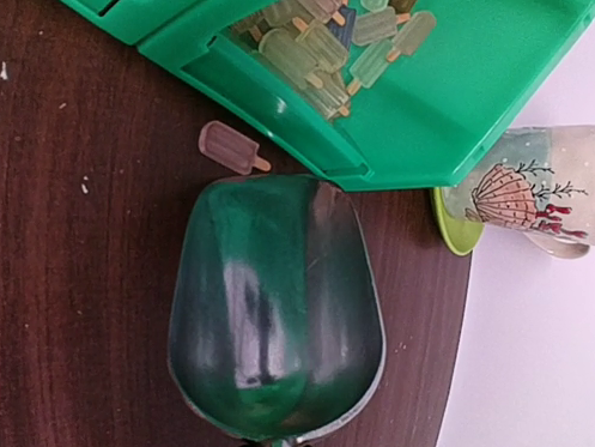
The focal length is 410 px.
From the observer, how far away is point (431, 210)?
12.45 inches

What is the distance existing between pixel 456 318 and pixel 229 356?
35.9 cm

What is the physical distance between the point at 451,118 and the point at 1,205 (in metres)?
0.17

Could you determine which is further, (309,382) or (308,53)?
(308,53)

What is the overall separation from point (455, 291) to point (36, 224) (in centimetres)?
36.7

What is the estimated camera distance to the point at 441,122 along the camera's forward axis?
0.17 metres

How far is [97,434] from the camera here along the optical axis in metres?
0.13

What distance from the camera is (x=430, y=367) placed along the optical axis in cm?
35.6

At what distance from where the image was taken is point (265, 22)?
0.504 ft

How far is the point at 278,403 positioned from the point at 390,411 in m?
0.26

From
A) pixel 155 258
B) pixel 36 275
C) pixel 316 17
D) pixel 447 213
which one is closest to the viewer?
pixel 36 275

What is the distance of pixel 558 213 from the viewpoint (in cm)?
24.7

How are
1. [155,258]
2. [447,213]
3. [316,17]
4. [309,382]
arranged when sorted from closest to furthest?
1. [309,382]
2. [155,258]
3. [316,17]
4. [447,213]

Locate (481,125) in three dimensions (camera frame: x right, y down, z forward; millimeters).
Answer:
(77, -41, 155)

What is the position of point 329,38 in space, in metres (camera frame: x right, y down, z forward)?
(0.016, -0.086, 0.176)

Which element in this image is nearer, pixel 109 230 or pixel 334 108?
pixel 109 230

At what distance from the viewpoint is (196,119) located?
15.2 centimetres

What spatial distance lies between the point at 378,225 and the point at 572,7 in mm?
173

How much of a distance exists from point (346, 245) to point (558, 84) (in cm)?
39.6

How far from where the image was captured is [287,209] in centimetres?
11.8

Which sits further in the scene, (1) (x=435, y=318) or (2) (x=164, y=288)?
(1) (x=435, y=318)

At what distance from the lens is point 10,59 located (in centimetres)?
9.7

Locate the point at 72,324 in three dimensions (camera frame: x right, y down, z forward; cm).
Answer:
(-7.7, 3.4, 12.1)
